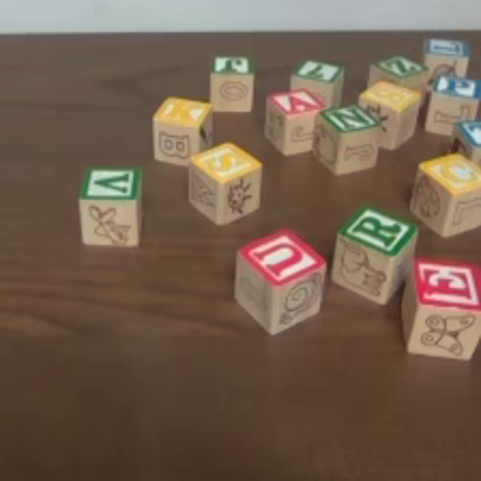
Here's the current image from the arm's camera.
Width across the cube at 280,267, please. Use a full sentence.
In reality, the cube at 280,267 is 4.5 cm wide.
What's the distance to the cube at 280,267 from the camera position? Use a full sentence.
In this image, the depth of the cube at 280,267 is roughly 31.2 cm.
